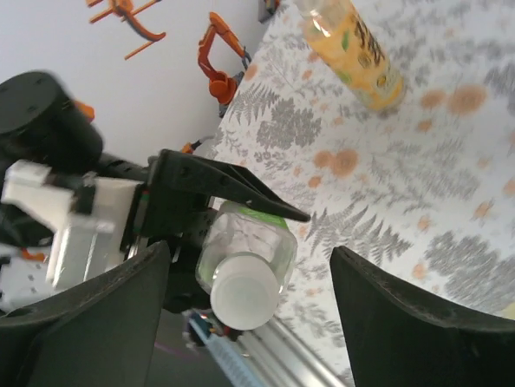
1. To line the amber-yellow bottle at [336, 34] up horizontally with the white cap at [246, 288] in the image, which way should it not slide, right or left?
right
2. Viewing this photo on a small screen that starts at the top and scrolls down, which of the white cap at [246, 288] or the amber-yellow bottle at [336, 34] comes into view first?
the amber-yellow bottle
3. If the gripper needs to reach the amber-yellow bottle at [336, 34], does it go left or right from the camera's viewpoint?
right
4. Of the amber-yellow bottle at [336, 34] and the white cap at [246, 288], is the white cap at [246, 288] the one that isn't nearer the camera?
no
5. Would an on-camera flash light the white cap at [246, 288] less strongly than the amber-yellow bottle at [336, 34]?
no
